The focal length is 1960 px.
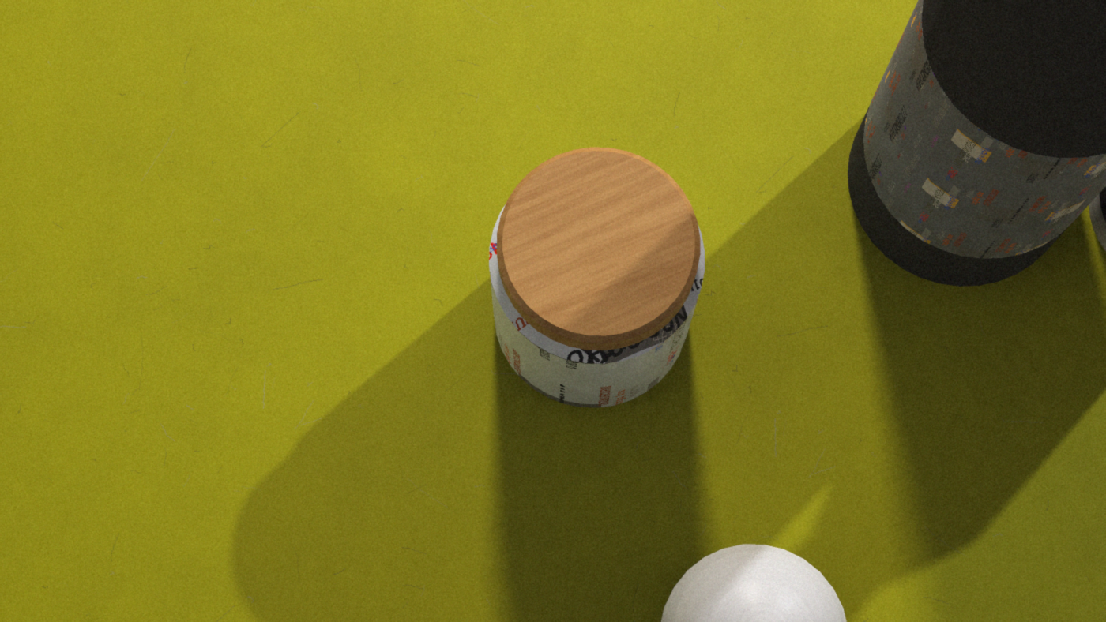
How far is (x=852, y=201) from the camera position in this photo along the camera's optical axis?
30.28 inches

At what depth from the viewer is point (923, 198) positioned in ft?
2.264

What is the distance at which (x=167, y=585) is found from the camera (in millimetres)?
731

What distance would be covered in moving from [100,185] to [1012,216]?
1.145 feet

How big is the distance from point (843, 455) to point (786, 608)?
0.097 m

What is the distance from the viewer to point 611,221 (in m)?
0.661

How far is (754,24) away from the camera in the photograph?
0.788 meters

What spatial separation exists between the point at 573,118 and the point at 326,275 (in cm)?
11.6

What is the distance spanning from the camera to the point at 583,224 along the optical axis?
661mm

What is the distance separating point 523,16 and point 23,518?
0.276m

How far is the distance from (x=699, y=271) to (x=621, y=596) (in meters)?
0.135

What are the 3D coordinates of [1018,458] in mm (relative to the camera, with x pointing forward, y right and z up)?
(745, 177, -56)

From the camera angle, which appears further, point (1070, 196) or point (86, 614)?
point (86, 614)

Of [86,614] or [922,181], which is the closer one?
[922,181]

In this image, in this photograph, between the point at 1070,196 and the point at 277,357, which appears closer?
the point at 1070,196

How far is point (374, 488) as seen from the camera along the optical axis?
741 millimetres

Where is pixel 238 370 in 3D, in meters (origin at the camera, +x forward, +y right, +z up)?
(0.752, -0.121, -0.023)

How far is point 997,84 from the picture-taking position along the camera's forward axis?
1.905ft

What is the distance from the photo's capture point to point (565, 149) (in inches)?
30.49

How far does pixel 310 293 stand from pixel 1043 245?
10.95 inches

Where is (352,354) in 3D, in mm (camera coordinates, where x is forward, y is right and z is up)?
(754, -77, -17)
